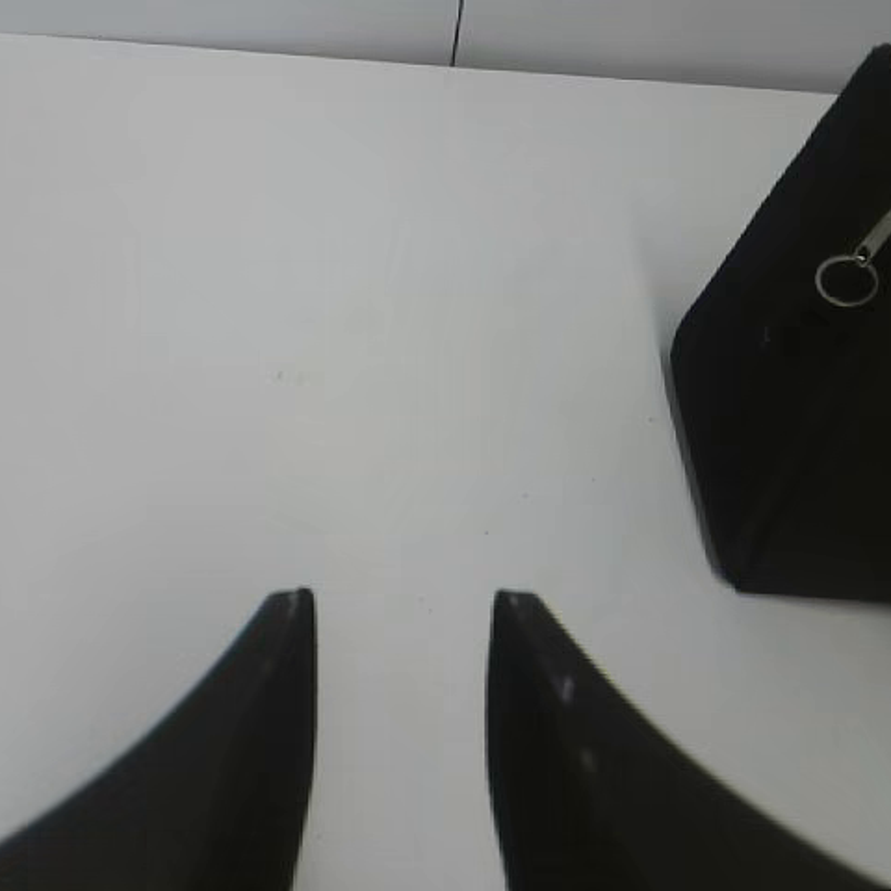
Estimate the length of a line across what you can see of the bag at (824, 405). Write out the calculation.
Real size ≈ 17.8 cm
Opposite edges: (824, 119), (824, 596)
Size in the image = 596 − 119 = 477 px
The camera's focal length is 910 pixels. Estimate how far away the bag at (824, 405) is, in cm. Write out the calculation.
Distance from the camera = focal length × real size / size in the image = 910 × 17.8 / 477 = 34.0 cm
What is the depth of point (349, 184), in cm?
52.1
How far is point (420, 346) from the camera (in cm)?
43.6
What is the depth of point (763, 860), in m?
0.065
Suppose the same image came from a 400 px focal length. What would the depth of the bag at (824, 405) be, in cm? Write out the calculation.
Distance from the camera = focal length × real size / size in the image = 400 × 17.8 / 477 = 14.9 cm
